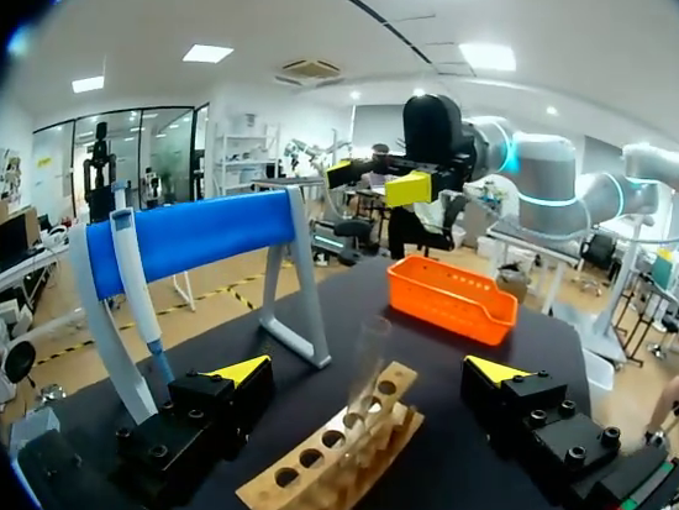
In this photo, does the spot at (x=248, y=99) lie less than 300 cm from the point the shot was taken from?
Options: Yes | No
No
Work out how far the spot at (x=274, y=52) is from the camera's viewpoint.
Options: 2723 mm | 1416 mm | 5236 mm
2723 mm
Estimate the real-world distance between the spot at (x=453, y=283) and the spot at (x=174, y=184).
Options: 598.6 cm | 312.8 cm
598.6 cm
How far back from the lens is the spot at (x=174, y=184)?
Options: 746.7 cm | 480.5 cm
480.5 cm
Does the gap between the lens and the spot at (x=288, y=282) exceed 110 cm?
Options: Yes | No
Yes
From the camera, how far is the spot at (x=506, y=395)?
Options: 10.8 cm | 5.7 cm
5.7 cm
